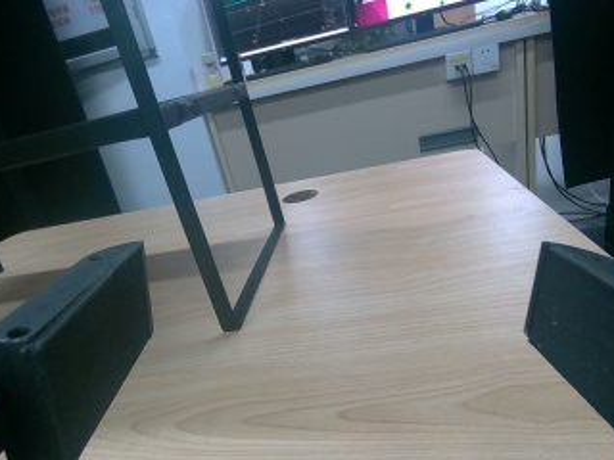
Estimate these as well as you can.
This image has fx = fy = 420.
What's the distance to the counter at column 375, row 336 from the camera position? [mm] No need to be exact. Don't use digits. two hundred twelve millimetres
depth from camera for the spot at pixel column 476, row 69
[mm] No need to be exact. Don't use digits. one thousand four hundred forty millimetres
i need the depth for the slanted rack leg at column 192, row 219
[mm] No need to be exact. Don't use digits. two hundred seventeen millimetres
Depth estimate for the spot at pixel column 415, row 349, please. [mm] No need to be exact. Don't use digits. one hundred ninety-five millimetres
